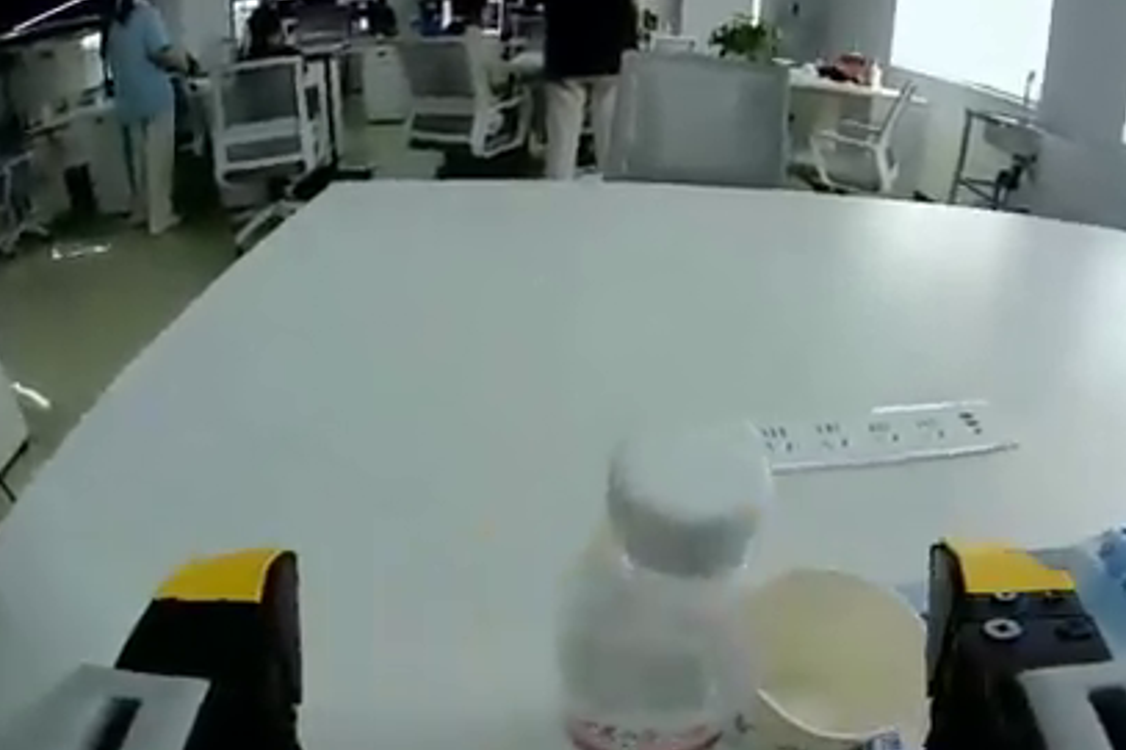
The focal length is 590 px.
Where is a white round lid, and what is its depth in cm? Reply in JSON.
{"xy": [690, 491], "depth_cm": 10.1}
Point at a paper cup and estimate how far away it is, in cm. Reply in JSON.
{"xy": [836, 648], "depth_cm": 17.2}
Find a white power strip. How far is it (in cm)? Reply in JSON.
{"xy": [886, 435], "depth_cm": 37.7}
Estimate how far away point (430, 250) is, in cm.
63.2
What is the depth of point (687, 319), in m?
0.515
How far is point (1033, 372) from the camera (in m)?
0.449
